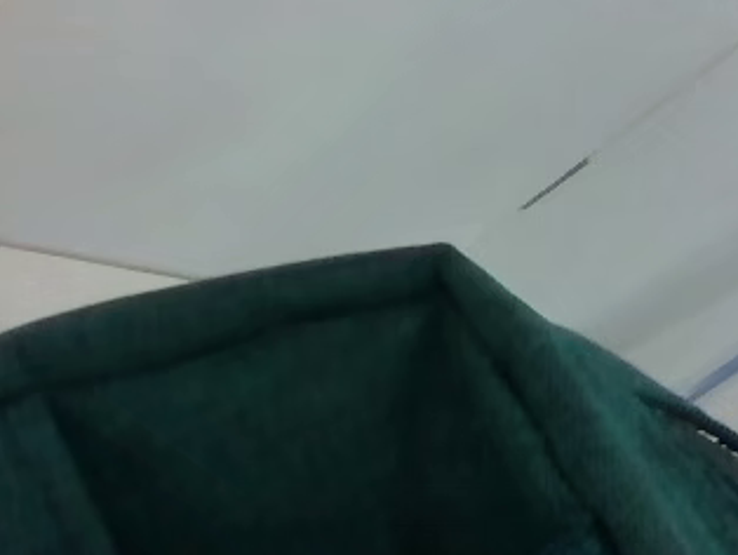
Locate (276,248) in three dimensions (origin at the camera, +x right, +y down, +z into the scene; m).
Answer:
(-0.043, -0.014, 0.662)

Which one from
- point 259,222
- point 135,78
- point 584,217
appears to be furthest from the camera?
point 584,217

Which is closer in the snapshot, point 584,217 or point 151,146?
point 151,146

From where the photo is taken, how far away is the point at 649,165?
2.497 feet

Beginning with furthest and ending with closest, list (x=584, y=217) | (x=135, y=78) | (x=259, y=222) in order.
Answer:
(x=584, y=217) → (x=259, y=222) → (x=135, y=78)

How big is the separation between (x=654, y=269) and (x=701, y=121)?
19.7 centimetres

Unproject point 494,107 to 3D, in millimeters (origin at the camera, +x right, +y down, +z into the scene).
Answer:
(55, -74, 626)

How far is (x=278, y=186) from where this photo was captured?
0.611 metres

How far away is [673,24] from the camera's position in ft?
2.055

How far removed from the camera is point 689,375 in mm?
1198

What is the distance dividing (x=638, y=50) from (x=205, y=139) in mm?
204

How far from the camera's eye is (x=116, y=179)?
1.807 ft

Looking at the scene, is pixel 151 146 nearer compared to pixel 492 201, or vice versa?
pixel 151 146

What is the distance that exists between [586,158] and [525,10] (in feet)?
0.546

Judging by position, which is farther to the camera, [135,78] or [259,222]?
[259,222]

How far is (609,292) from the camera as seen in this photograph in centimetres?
92.5

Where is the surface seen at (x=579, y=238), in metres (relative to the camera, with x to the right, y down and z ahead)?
(0.120, -0.022, 0.816)

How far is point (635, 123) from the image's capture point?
2.307 feet

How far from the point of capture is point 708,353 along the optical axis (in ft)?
3.821

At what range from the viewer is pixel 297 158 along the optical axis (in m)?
0.594

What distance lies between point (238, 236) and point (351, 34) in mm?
139

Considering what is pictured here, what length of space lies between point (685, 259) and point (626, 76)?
0.987ft

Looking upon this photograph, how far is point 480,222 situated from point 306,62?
224mm
